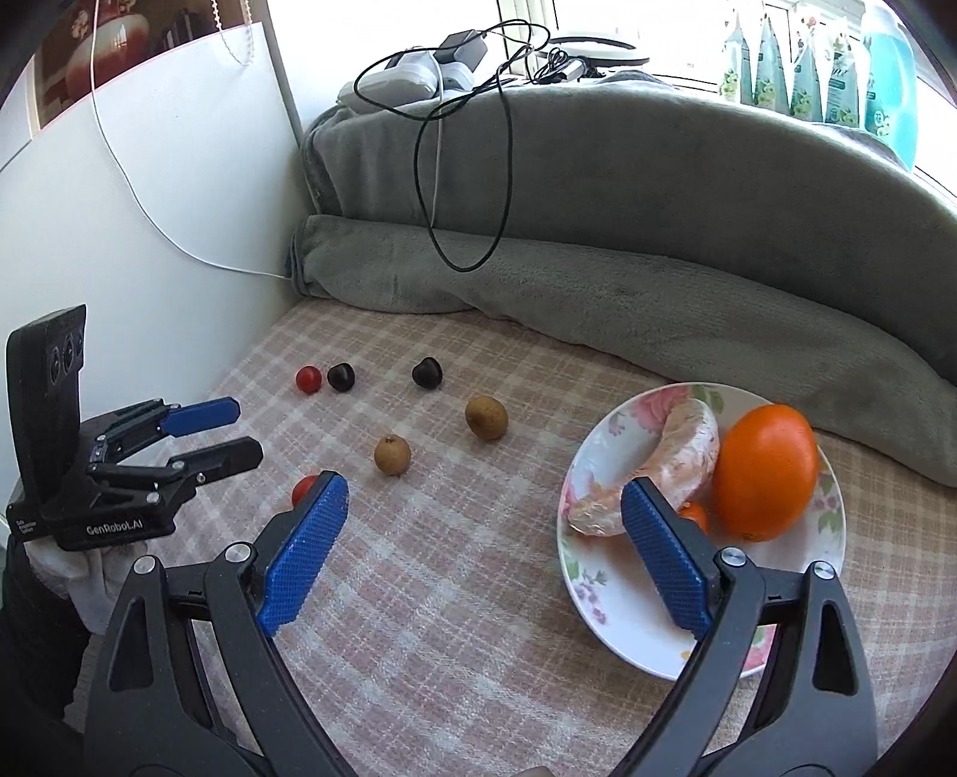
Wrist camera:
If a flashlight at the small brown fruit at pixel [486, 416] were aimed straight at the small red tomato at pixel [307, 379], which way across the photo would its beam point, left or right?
left

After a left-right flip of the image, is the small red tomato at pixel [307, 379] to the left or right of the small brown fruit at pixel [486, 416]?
right

